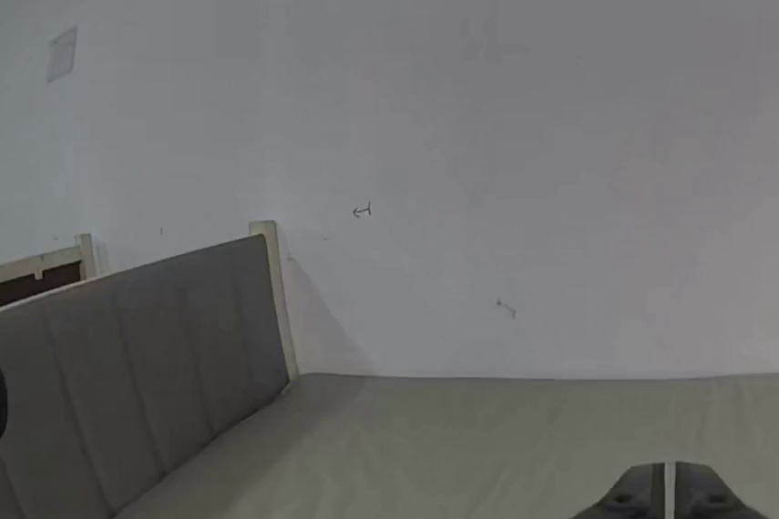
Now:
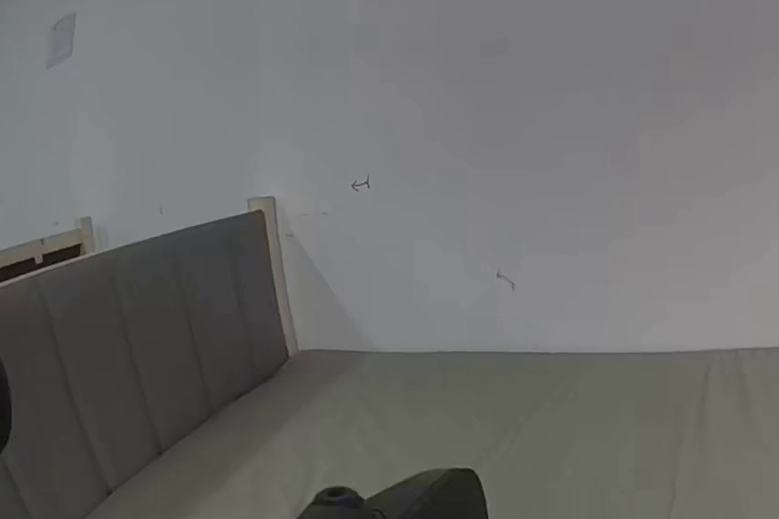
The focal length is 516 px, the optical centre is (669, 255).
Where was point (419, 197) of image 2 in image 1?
[420, 224]
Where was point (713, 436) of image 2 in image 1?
[713, 465]
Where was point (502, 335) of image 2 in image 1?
[502, 362]
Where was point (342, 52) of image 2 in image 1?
[343, 78]
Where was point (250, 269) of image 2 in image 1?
[251, 293]
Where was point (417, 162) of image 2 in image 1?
[419, 190]
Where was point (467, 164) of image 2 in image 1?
[469, 192]
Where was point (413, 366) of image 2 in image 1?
[414, 392]
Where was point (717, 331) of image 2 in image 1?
[716, 358]
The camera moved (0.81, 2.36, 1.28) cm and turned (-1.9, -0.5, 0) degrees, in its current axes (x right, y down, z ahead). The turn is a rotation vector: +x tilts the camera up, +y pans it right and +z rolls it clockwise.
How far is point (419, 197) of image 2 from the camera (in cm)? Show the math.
Match in image 1: (420, 224)
Lens distortion: too large to triangulate
Estimated depth ≈ 103.0 cm
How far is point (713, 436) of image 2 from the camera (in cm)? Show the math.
Match in image 1: (713, 465)
Lens distortion: too large to triangulate
Estimated depth ≈ 77.7 cm
